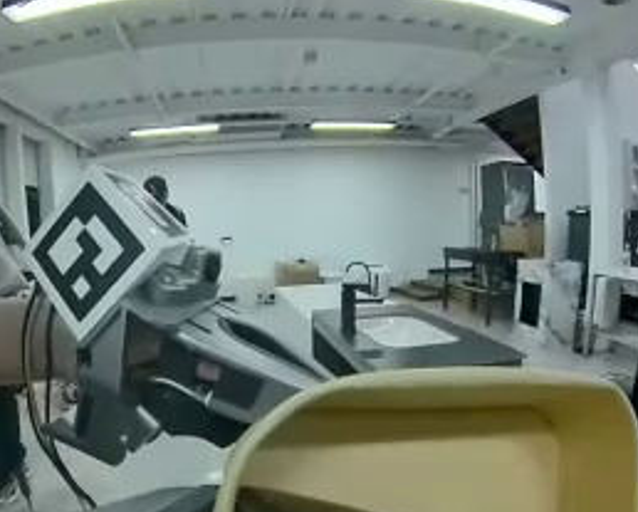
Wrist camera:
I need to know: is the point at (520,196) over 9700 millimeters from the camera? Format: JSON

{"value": false}

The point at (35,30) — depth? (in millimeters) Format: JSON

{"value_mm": 2255}

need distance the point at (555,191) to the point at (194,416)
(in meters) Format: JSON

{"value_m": 4.886}

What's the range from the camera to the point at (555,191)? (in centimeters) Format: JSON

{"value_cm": 412.2}

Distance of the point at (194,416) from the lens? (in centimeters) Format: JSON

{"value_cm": 17.7}

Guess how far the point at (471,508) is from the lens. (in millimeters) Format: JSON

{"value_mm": 136}

